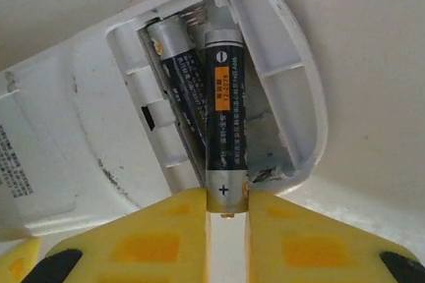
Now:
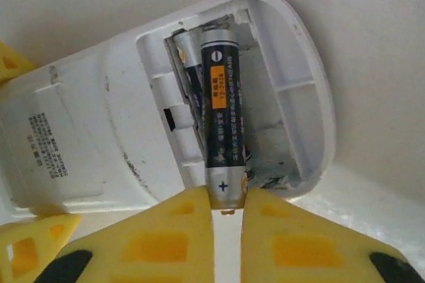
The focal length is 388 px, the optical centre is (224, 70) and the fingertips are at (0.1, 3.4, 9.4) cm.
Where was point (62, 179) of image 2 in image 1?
[26, 197]
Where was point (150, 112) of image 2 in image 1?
[126, 112]
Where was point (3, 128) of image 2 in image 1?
out of view
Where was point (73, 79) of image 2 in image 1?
[34, 83]
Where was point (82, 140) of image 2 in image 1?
[48, 151]
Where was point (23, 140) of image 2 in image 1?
out of view
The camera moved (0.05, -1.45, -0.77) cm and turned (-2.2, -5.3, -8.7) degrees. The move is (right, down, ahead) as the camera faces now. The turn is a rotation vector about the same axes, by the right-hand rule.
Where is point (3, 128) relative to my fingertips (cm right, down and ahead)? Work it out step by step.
Same point in image 1: out of view, so can't triangulate
Depth ≈ 14.5 cm
Right of the camera = (x − centre x) × depth ÷ focal length = (3 − 224) × 14.5 ÷ 388 = -8.3 cm
Down from the camera = (y − centre y) × depth ÷ focal length = (128 − 70) × 14.5 ÷ 388 = 2.2 cm
From the fingertips = (right, down, depth) − fingertips = (-8.3, 2.2, 14.5) − (0.1, 3.4, 9.4) = (-8.4, -1.2, 5.1) cm
Between the fingers? no
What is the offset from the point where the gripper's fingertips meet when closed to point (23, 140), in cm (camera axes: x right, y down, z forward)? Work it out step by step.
Same point in image 1: out of view, so can't triangulate
Depth ≈ 14.2 cm
Right of the camera = (x − centre x) × depth ÷ focal length = (23 − 224) × 14.2 ÷ 388 = -7.4 cm
Down from the camera = (y − centre y) × depth ÷ focal length = (140 − 70) × 14.2 ÷ 388 = 2.6 cm
From the fingertips = (right, down, depth) − fingertips = (-7.4, 2.6, 14.2) − (0.1, 3.4, 9.4) = (-7.5, -0.8, 4.8) cm
Between the fingers? no
